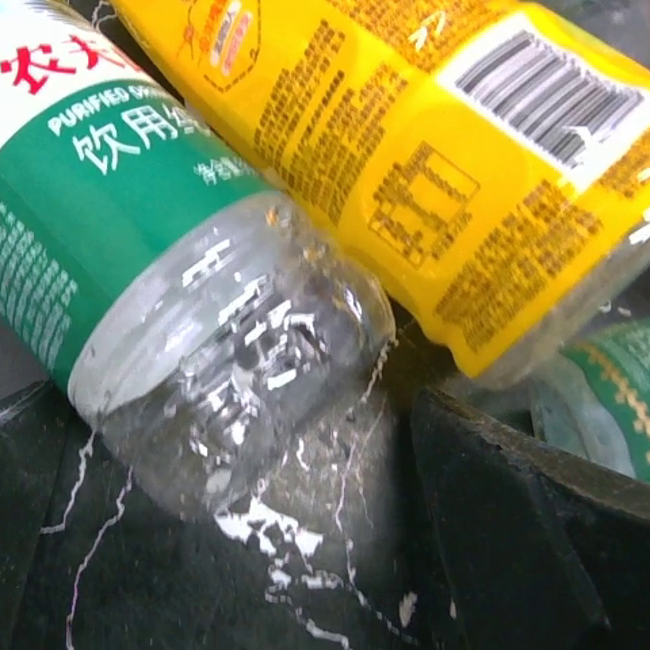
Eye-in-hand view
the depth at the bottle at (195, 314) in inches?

3.8in

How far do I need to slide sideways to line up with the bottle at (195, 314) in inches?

0.2in left

